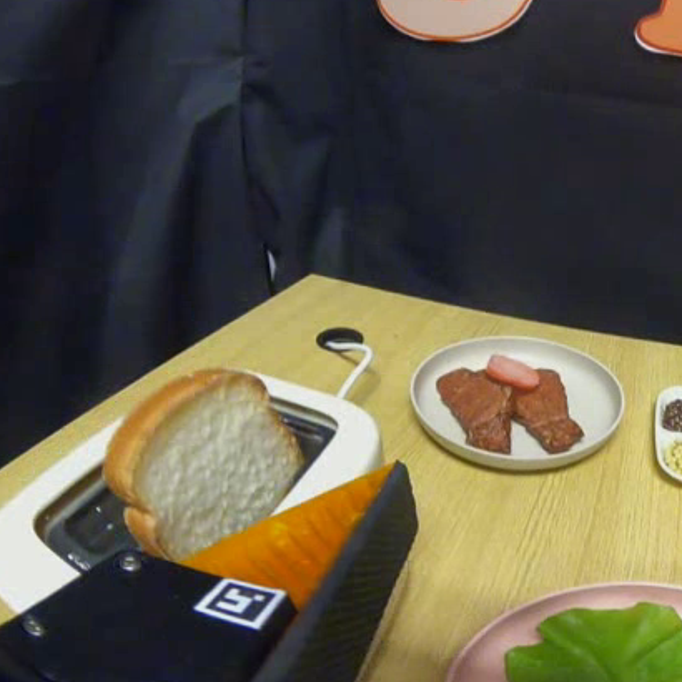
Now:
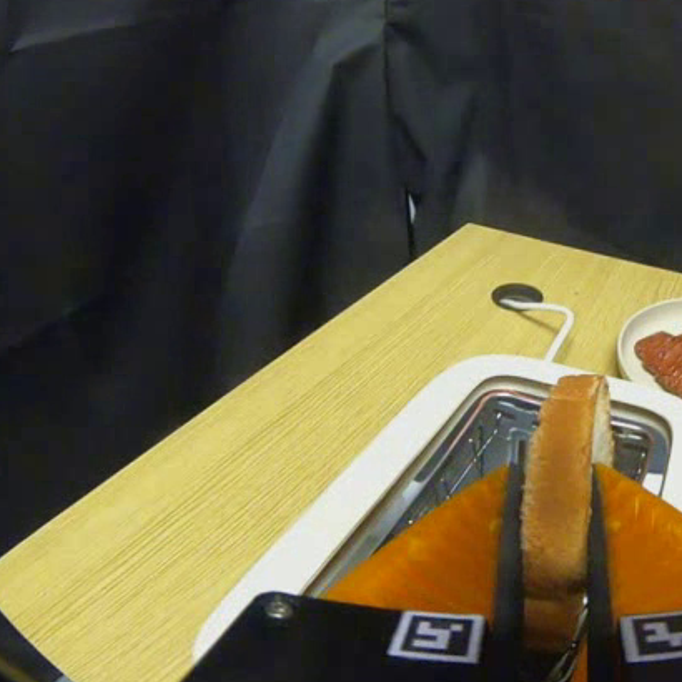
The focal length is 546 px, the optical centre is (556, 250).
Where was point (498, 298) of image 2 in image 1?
[322, 340]
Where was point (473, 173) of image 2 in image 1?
[329, 227]
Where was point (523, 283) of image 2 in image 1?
[348, 327]
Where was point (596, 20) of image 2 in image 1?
[425, 76]
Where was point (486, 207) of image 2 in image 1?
[342, 259]
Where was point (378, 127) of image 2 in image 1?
[236, 182]
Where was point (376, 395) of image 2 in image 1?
hidden
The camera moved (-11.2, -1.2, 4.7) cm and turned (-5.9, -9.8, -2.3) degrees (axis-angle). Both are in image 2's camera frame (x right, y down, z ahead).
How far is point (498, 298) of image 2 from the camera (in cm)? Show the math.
In image 1: (322, 340)
Lens distortion: too large to triangulate
Depth ~ 59.0 cm
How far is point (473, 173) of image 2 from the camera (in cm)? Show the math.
In image 1: (329, 227)
Lens distortion: too large to triangulate
Depth ~ 97.0 cm
